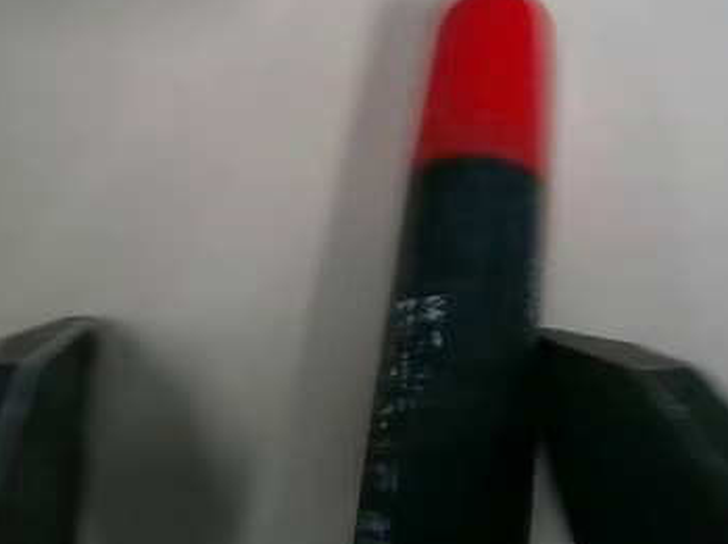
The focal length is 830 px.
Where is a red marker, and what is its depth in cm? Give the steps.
Location: (478, 299)
Edges: (383, 356), (532, 379)
Apparent size = √((532 - 383)² + (379 - 356)²) = 151 px
Real size ≈ 1.6 cm
Distance = focal length · real size / apparent size = 830 · 1.6 / 151 = 8.8 cm
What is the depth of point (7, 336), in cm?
10.5
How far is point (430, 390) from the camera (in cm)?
8.8
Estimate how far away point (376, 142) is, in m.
0.120
